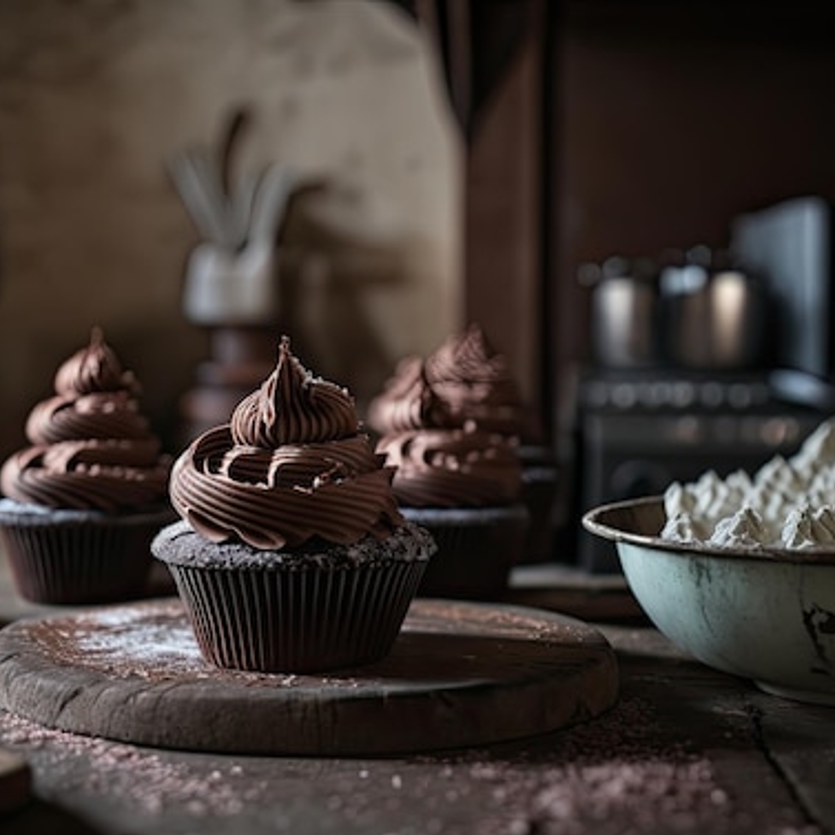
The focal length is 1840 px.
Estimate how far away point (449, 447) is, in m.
0.602
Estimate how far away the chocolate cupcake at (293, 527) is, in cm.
47.8
